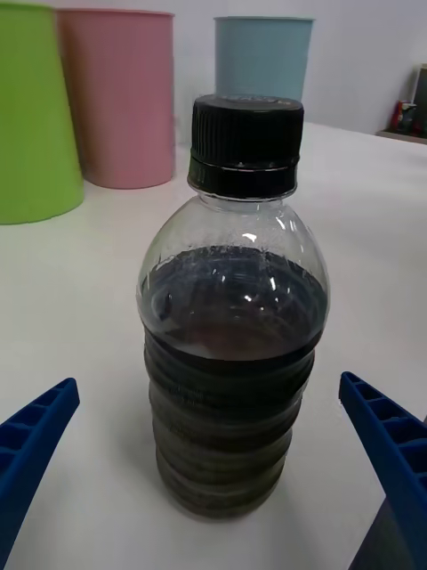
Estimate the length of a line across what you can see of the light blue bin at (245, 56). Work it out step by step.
True span ≈ 14.8 cm
Edge pixels: (215, 53), (307, 59)
Span in pixels = √((307 - 215)² + (59 - 53)²) = 92 px
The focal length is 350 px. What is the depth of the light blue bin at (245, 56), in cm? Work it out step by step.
Distance = focal length × true span / span in pixels = 350 × 14.8 / 92 = 56.3 cm
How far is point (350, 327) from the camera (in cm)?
29.1
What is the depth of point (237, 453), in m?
0.136
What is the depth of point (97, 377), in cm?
24.1
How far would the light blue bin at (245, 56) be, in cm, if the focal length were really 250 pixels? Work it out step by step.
Distance = focal length × true span / span in pixels = 250 × 14.8 / 92 = 40.2 cm
